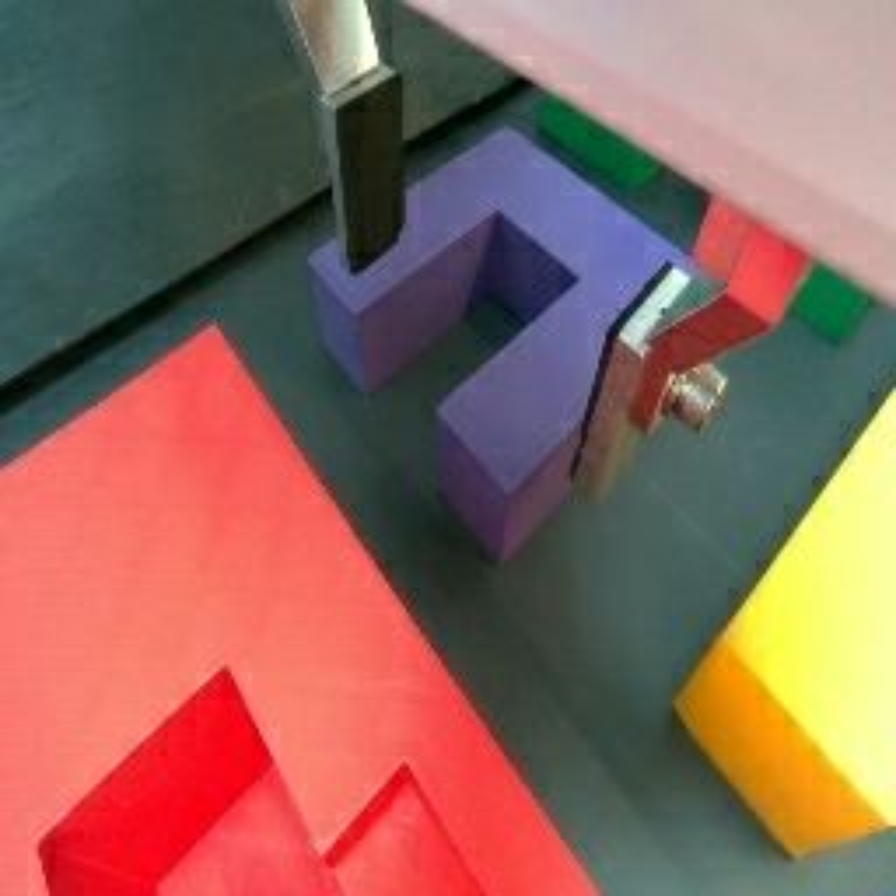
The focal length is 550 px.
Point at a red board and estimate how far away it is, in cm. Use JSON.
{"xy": [176, 533], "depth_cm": 11.2}
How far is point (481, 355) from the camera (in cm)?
20.9
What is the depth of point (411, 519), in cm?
17.6
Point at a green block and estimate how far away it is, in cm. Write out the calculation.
Location: (603, 152)
Edges: (540, 107), (645, 177)
Size in the image = √((645 − 540)² + (177 − 107)²) = 126 px
Physical size ≈ 6.1 cm
Distance = focal length × physical size ÷ size in the image = 550 × 6.1 ÷ 126 = 26.6 cm
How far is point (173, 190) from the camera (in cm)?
21.8
